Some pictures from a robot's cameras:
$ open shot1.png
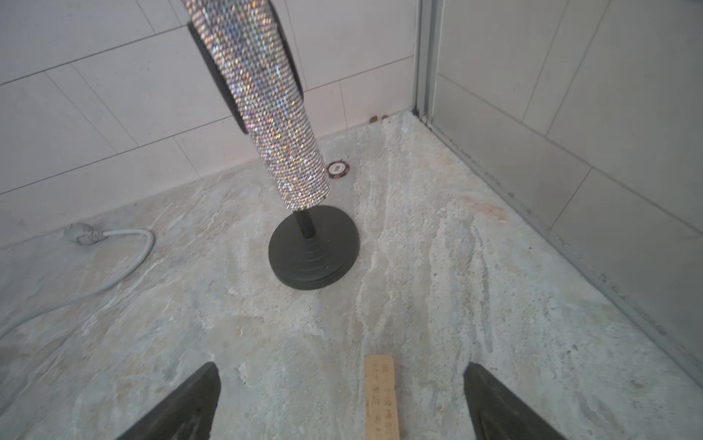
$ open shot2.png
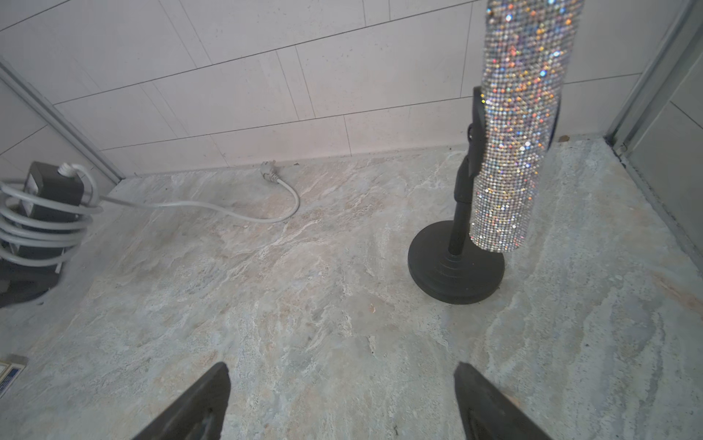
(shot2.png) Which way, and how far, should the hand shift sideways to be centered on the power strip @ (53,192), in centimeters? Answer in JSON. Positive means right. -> {"right_cm": -28.8}
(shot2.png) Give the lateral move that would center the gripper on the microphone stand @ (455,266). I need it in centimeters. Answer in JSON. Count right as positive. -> {"right_cm": 13.7}
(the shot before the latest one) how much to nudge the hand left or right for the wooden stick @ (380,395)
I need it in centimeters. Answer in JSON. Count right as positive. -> {"right_cm": 2.9}
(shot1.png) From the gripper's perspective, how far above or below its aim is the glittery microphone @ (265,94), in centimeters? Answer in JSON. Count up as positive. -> {"up_cm": 9.0}
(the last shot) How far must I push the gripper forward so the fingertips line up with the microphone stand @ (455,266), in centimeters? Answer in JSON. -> {"estimate_cm": 19.1}
